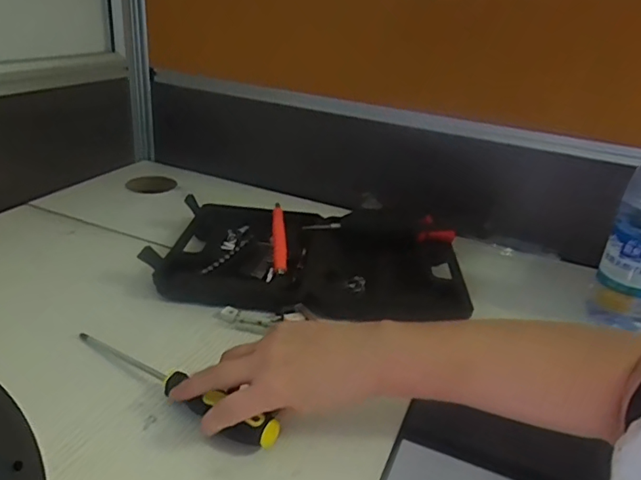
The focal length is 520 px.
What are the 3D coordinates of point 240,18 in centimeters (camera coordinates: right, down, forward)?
(-12.5, -34.8, 81.7)

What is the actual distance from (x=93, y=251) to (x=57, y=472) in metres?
0.33

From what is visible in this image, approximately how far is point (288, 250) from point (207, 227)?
0.14 meters

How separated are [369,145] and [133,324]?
0.43 m

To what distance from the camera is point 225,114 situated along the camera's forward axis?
85.4cm

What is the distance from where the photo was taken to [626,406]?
34.4 cm

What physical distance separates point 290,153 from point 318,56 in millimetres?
161

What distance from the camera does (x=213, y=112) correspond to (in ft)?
2.82

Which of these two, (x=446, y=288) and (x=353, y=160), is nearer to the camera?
(x=446, y=288)

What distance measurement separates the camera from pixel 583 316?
608 millimetres

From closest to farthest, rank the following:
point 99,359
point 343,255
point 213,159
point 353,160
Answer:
point 99,359
point 343,255
point 353,160
point 213,159

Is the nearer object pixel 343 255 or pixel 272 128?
pixel 343 255

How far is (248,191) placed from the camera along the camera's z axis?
840 mm

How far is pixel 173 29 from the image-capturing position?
0.92 meters

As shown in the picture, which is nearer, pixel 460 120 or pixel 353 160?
pixel 460 120

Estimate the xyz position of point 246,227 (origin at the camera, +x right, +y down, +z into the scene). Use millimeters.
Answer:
(-100, -17, 705)

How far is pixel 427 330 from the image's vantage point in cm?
40.9

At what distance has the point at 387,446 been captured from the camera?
368mm

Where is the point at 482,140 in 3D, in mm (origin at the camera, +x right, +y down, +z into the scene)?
(213, -131, 685)

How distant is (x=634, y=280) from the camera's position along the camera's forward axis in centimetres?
53.5

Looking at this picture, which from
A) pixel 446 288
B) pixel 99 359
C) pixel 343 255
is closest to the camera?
pixel 99 359

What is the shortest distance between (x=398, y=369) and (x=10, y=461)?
0.25 m

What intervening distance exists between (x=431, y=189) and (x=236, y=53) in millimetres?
407
